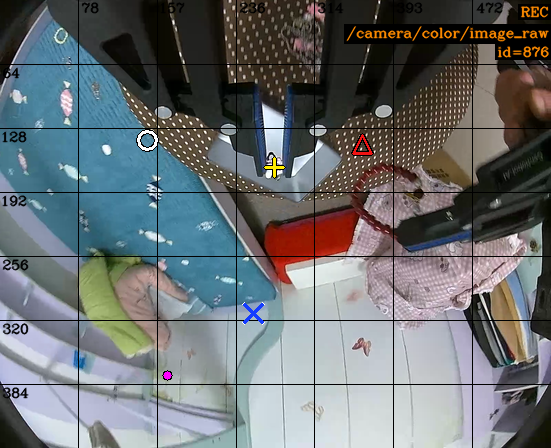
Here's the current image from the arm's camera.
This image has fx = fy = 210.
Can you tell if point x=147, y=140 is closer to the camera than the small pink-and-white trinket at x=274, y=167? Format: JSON {"estimate": false}
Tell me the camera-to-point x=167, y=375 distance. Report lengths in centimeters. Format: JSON {"estimate_cm": 120.1}
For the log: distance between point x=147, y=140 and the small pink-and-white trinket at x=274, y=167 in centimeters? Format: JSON {"estimate_cm": 53.2}
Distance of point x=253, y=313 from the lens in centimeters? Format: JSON {"estimate_cm": 142.3}
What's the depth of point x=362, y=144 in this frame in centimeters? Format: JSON {"estimate_cm": 30.0}
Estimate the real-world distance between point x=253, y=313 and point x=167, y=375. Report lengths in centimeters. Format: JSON {"estimate_cm": 92.8}
